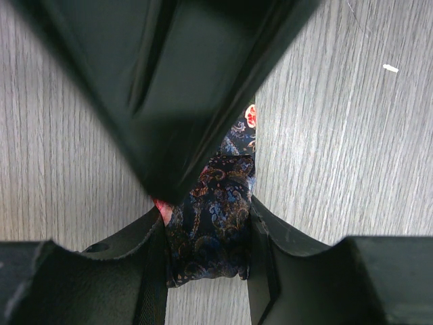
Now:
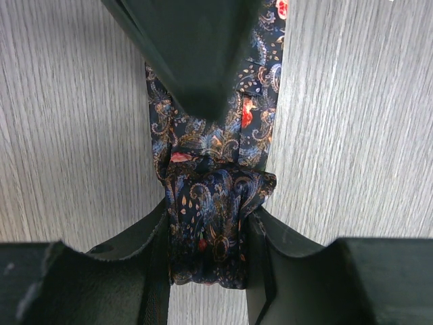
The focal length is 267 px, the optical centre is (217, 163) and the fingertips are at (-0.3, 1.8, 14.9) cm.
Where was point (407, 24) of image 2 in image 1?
[411, 92]
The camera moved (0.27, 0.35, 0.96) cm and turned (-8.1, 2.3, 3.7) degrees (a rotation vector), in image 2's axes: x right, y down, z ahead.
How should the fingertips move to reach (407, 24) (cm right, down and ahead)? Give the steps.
Same point in image 1: (411, 92)
Lens distortion: small
Without the rotation = (411, 92) rotated by (8.1, -2.3, -3.7) degrees = (398, 40)
Disparity in y = 40 − 24 = 16 px
Pixels from centre = 40 − 163 = -123 px
Depth = (focal length × move down − pixels from centre × move ahead) ÷ disparity = (267 × 0.35 − (-123) × 0.96) ÷ 16 = (93.45 − (-118.08)) ÷ 16 = 211.53 ÷ 16 = 13.2 cm
Right of the camera ≈ 9.6 cm
Down from the camera ≈ -7.0 cm
Offset = (right, down, depth) − fingertips = (9.6, -7.0, 13.2) − (-0.3, 1.8, 14.9) = (9.9, -8.8, -1.7) cm
If I closed now, would that point be between the fingertips? no
